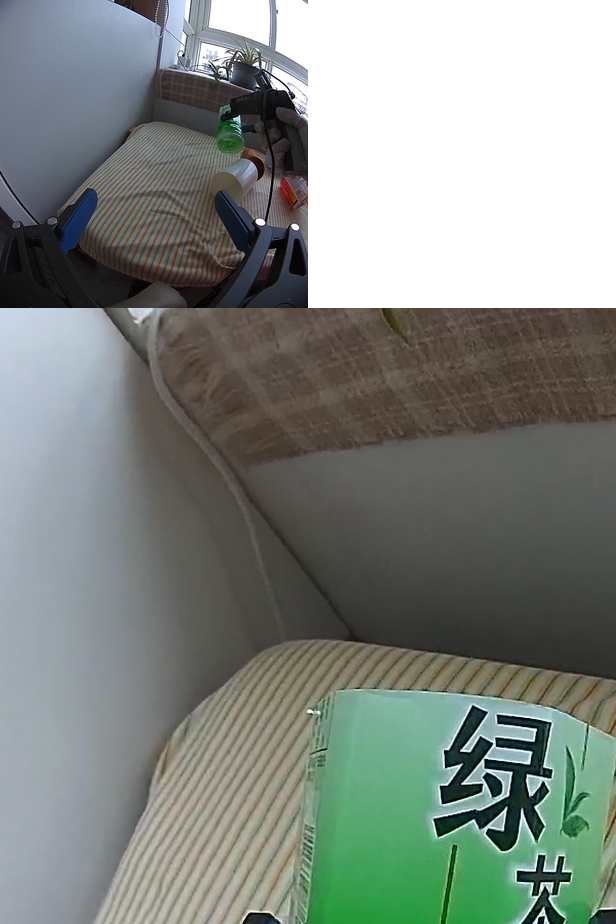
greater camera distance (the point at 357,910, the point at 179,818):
The point at 179,818
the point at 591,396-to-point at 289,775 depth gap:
0.044 metres
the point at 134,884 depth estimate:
0.305 metres
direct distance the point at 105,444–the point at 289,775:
0.238 metres
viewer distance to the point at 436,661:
0.294 metres
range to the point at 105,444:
0.377 metres
